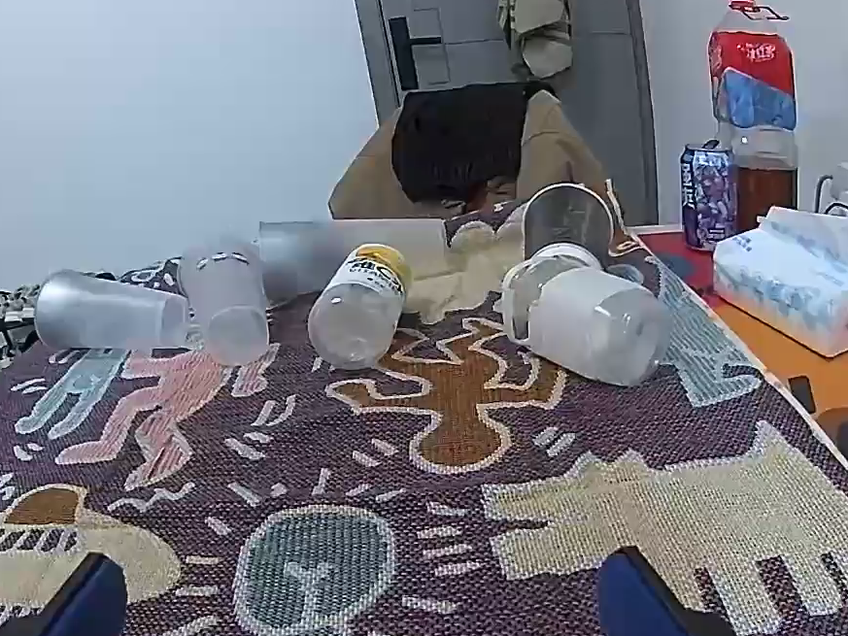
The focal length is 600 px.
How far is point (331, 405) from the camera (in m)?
0.402
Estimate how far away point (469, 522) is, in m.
0.281
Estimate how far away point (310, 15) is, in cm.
159.0
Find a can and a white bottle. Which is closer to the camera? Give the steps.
Can: pixel (707, 165), depth ≈ 49.9 cm
White bottle: pixel (351, 323), depth ≈ 42.4 cm
Compare the depths: 42.4 < 49.9
Answer: white bottle
